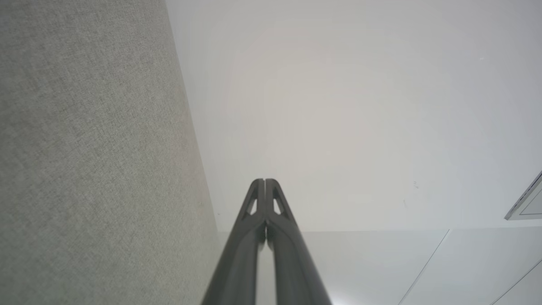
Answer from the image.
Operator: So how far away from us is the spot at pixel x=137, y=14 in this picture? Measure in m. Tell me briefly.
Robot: From the viewpoint of this photo, the spot at pixel x=137, y=14 is 0.213 metres away.
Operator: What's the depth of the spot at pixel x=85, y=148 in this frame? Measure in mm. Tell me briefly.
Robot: The distance from the camera to the spot at pixel x=85, y=148 is 149 millimetres.
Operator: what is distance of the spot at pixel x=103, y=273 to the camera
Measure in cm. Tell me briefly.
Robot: The spot at pixel x=103, y=273 appears at a camera distance of 16.5 centimetres.
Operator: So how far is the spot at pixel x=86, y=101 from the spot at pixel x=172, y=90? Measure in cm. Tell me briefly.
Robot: The distance from the spot at pixel x=86, y=101 to the spot at pixel x=172, y=90 is 13.8 centimetres.
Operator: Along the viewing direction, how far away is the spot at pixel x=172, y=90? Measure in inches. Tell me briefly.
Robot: From the viewpoint of this photo, the spot at pixel x=172, y=90 is 11.1 inches away.
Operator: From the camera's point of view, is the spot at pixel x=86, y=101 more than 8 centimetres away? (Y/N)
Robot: Y
